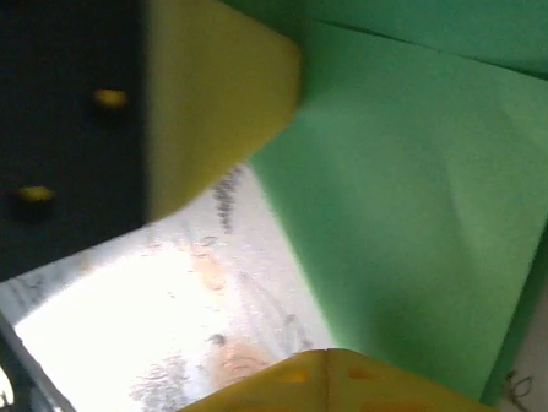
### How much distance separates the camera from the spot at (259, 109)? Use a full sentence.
The camera is separated from the spot at (259, 109) by 8.4 cm.

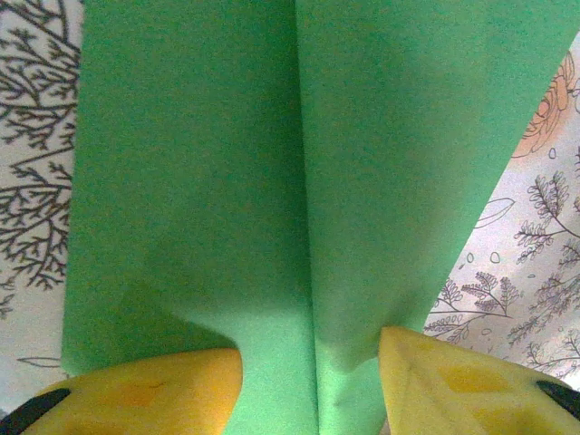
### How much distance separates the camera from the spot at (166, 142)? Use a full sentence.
The camera is separated from the spot at (166, 142) by 6.3 cm.

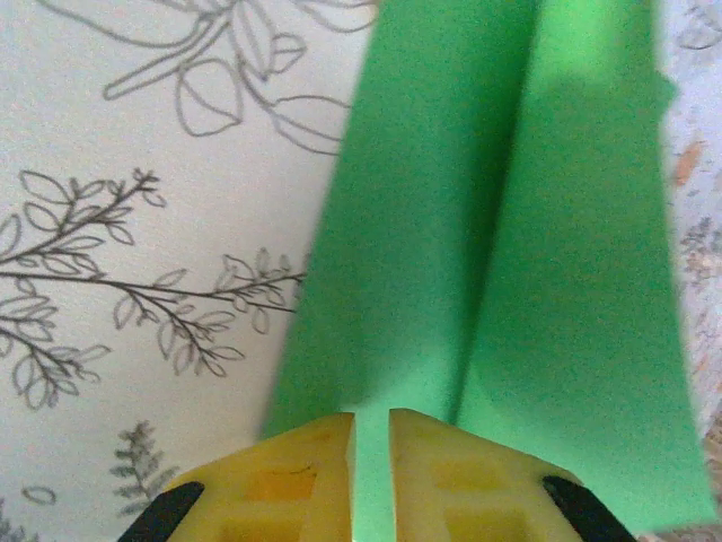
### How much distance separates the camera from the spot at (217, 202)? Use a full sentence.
The camera is separated from the spot at (217, 202) by 6.3 cm.

